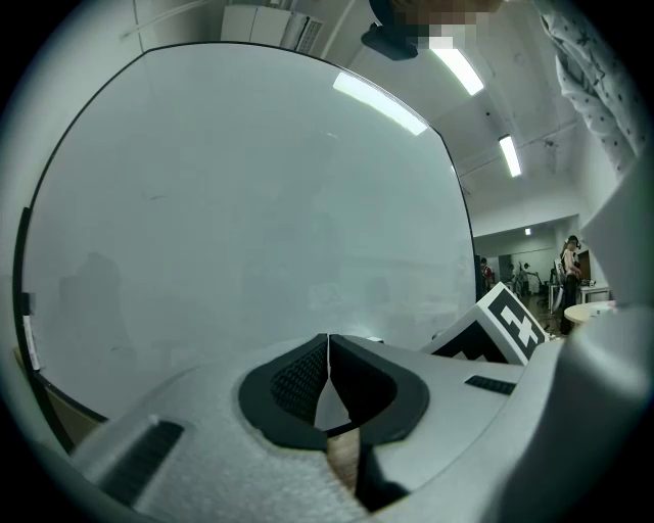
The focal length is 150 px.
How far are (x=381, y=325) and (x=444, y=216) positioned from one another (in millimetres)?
346

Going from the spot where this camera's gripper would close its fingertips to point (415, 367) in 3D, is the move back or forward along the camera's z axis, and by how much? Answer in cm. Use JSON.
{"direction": "back", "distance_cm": 5.3}

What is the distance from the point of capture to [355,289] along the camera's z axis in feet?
0.70

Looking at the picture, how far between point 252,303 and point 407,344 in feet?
0.90

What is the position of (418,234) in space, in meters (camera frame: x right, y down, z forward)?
(0.189, -0.054, 0.289)

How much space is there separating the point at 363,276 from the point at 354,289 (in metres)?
0.03

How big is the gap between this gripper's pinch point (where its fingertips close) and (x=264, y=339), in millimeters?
102

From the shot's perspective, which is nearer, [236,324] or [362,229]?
[236,324]

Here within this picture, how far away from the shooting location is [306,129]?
0.698ft

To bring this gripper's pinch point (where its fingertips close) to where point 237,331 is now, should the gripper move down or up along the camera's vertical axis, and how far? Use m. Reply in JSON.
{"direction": "down", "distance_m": 0.026}

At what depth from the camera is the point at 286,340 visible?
170mm

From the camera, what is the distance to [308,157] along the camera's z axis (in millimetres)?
207

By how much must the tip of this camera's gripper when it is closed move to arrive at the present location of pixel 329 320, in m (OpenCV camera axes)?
(-0.004, 0.025, 0.084)

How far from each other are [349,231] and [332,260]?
2.09 inches

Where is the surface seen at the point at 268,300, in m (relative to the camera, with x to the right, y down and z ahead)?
(-0.067, 0.046, 0.167)

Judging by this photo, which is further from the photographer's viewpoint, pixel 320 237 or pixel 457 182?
pixel 457 182

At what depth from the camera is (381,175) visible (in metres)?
0.27

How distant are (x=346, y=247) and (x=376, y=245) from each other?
0.06 meters

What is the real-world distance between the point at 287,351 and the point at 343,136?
335 millimetres

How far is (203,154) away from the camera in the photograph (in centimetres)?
14.6

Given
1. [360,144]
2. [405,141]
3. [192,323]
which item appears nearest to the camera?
[192,323]

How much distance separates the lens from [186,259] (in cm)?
13.4

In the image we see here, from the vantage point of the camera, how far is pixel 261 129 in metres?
0.18

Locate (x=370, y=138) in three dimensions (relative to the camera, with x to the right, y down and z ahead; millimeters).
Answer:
(94, -263, 273)

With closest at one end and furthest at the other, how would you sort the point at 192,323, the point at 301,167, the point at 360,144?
the point at 192,323
the point at 301,167
the point at 360,144

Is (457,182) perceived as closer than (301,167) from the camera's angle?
No

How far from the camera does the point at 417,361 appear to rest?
62 mm
